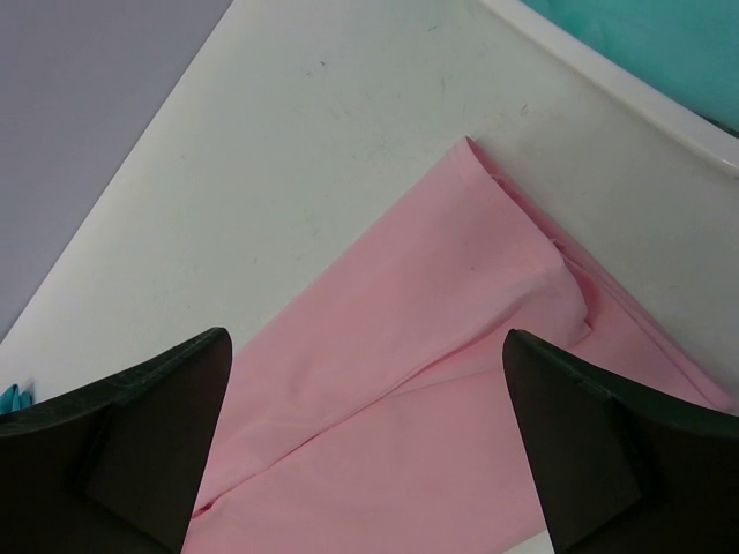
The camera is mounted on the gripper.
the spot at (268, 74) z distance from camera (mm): 426
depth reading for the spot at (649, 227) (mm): 234
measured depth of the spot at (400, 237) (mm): 319
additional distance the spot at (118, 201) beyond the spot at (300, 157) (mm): 165
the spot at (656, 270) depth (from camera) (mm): 229
